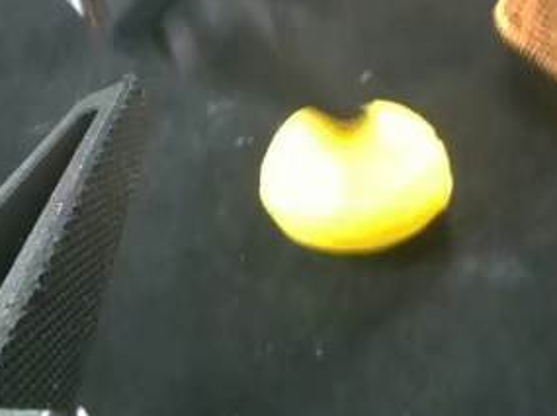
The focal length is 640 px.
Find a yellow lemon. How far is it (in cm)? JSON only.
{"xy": [356, 180], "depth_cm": 25.7}
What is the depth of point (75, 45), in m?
0.40
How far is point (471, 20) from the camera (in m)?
0.36
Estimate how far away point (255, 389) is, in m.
0.26
